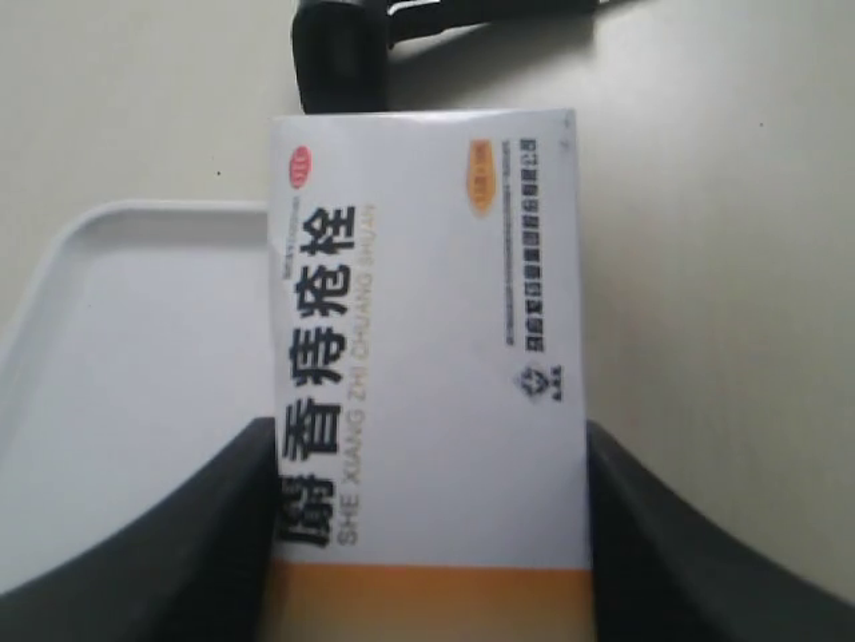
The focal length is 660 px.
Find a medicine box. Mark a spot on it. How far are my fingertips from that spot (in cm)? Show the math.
Where the fingertips would meet: at (434, 466), depth ≈ 12.0 cm
Medicine box: at (425, 336), depth ≈ 11.1 cm
Forward = object depth - fingertip depth = 11.1 - 12.0 = -0.9 cm
Right of the fingertips ≈ -0.2 cm
Down from the fingertips ≈ -2.4 cm
Distance = √(forward² + right² + down²) = √((-0.9)² + (-0.2)² + (-2.4)²) = 2.6 cm
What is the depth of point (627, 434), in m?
0.23
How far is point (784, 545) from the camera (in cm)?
20.2
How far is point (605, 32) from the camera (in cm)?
33.4
